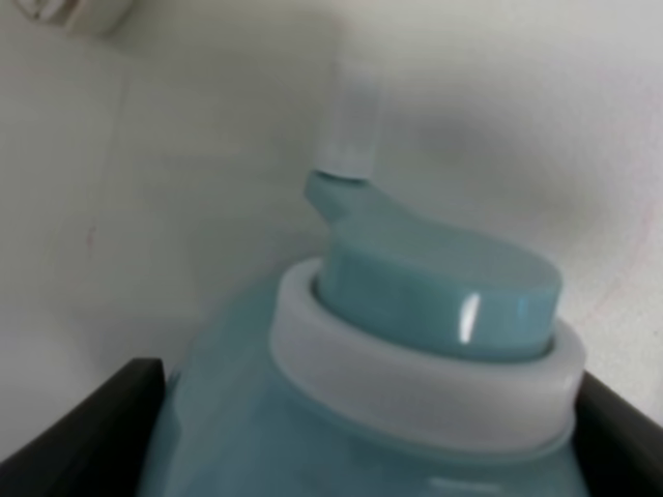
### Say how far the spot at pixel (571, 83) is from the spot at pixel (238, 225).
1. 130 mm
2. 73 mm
2

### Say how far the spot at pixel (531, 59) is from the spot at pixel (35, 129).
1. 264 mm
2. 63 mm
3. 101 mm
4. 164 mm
3

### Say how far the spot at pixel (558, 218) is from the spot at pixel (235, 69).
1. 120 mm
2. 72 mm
2

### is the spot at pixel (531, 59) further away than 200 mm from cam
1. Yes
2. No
2

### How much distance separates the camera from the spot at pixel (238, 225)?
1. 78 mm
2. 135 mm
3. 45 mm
2

